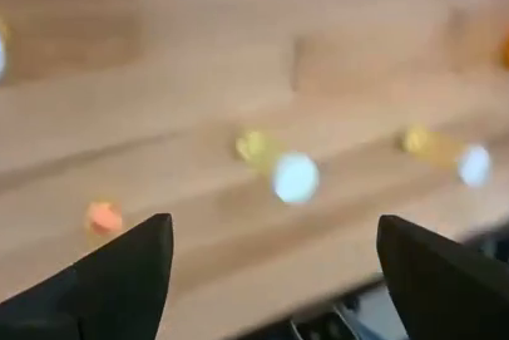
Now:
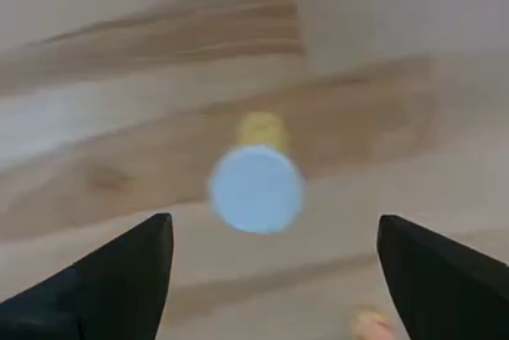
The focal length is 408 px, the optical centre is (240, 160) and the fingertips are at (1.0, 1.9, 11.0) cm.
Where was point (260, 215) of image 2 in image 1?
out of view
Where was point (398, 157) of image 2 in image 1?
[110, 64]
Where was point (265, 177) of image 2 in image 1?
out of view
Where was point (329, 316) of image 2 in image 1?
[64, 211]
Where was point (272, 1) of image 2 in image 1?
out of view
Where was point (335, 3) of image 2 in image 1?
out of view
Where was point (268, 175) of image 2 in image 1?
out of view
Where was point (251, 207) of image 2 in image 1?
out of view
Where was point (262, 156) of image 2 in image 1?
out of view
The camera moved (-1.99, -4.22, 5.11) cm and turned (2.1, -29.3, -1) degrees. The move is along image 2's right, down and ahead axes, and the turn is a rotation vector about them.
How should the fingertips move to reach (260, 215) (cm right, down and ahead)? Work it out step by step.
Match in image 1: out of view, so can't triangulate
Depth by eye ≈ 11.8 cm
Right of the camera = (x − centre x) × depth ÷ focal length = (260 − 240) × 11.8 ÷ 408 = 0.6 cm
Down from the camera = (y − centre y) × depth ÷ focal length = (215 − 160) × 11.8 ÷ 408 = 1.6 cm
Offset = (right, down, depth) − fingertips = (0.6, 1.6, 11.8) − (1.0, 1.9, 11.0) = (-0.4, -0.3, 0.8) cm
Between the fingers? maybe
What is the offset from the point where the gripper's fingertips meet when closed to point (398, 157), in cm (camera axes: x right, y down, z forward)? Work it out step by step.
Match in image 1: (110, 64)
Lens distortion: small
Corrected for the turn = (110, 64) rotated by (-2.1, 29.3, 1) degrees = (326, 82)
Disparity in y = 82 − 157 = -75 px
Pixels from centre = 82 − 160 = -78 px
Depth = (focal length × move down − pixels from centre × move ahead) ÷ disparity = (408 × (-4.22) − (-78) × 5.11) ÷ (-75) = (-1721.76 − (-398.58)) ÷ (-75) = -1323.18 ÷ (-75) = 17.6 cm
Right of the camera = (x − centre x) × depth ÷ focal length = (398 − 240) × 17.6 ÷ 408 = 6.8 cm
Down from the camera = (y − centre y) × depth ÷ focal length = (157 − 160) × 17.6 ÷ 408 = -0.1 cm
Offset = (right, down, depth) − fingertips = (6.8, -0.1, 17.6) − (1.0, 1.9, 11.0) = (5.8, -2.0, 6.6) cm
Between the fingers? no
